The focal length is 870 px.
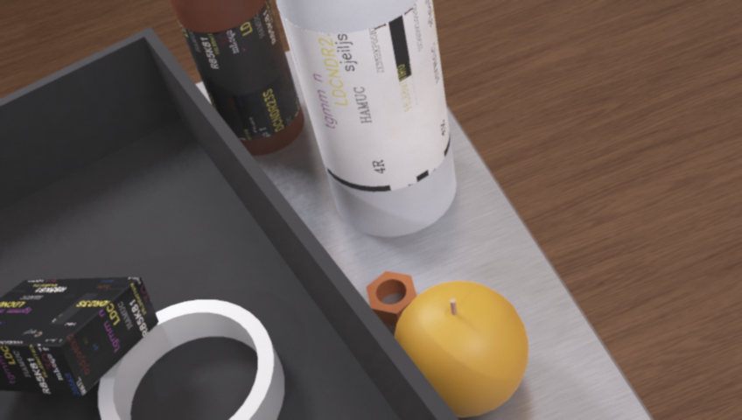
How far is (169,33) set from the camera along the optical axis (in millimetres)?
2229

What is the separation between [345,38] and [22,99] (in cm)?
24.6

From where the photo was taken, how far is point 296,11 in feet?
1.32

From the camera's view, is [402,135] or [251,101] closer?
[402,135]

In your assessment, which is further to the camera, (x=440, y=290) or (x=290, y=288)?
(x=290, y=288)

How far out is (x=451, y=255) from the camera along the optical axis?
49.8 centimetres

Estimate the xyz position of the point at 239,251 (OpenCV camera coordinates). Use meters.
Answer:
(-0.079, 0.025, 0.522)

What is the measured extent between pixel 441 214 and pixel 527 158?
1.26 metres

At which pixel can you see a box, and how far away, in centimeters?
(69, 332), 41.3 centimeters

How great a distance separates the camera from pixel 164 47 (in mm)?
547

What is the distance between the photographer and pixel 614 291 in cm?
150.4

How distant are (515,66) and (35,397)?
1596 mm

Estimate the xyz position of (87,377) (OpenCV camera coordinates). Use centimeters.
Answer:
(-13.6, 8.0, 41.7)

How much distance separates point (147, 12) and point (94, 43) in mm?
164

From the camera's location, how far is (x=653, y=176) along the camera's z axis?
1659 mm

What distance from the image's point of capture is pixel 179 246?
53.2cm

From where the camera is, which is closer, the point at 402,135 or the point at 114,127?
the point at 402,135

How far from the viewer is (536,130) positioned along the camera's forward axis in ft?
5.87
